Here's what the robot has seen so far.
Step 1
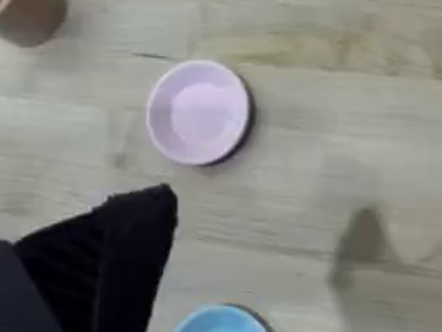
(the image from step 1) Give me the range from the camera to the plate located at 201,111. about 0.471 m
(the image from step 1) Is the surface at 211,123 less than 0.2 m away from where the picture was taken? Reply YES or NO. NO
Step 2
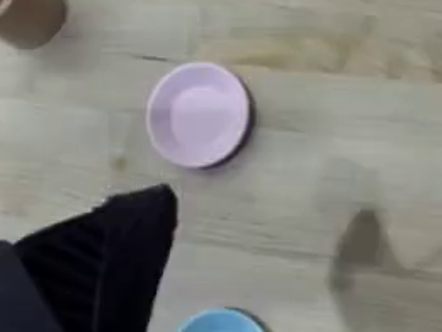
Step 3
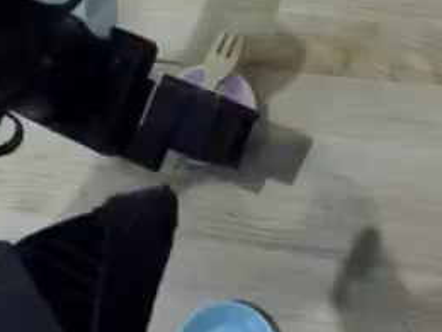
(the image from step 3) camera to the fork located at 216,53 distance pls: about 0.491 m
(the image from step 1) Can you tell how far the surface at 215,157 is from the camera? about 0.456 m
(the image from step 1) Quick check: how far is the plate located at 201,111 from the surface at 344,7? about 0.131 m
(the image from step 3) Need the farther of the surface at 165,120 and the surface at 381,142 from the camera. the surface at 381,142
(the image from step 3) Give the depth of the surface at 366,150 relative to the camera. about 0.448 m
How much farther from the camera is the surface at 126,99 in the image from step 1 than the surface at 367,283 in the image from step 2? 0.077 m
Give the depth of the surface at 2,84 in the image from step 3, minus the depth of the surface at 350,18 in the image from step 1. -0.145 m
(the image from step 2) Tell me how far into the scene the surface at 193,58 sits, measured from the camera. about 0.486 m
